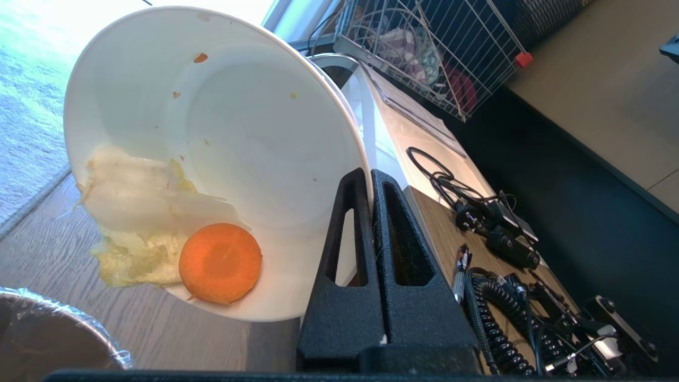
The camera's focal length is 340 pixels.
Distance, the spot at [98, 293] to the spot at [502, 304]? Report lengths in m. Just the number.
0.626

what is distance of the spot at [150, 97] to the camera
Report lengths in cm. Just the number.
16.9

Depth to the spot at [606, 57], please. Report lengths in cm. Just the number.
74.5

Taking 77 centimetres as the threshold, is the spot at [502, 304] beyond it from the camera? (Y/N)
N

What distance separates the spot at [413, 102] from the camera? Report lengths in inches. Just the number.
34.9

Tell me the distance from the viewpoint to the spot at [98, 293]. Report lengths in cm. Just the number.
58.2

